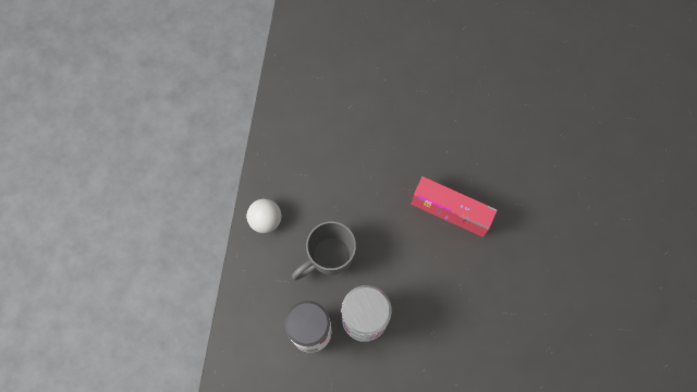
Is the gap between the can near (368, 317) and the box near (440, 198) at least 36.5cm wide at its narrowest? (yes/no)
no
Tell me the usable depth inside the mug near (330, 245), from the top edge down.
7.4cm
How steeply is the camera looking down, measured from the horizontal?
73 deg
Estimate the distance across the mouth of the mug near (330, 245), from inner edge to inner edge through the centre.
7.3cm
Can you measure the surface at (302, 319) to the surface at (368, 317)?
9.8cm
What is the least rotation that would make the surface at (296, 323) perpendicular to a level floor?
90 deg
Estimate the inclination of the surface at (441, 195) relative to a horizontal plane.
0 deg
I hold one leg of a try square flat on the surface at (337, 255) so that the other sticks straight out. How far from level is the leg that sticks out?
90 deg
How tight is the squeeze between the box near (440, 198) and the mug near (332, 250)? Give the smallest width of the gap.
12.2cm
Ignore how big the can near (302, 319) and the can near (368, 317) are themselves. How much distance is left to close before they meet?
1.9cm
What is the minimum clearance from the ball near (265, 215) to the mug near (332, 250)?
6.1cm
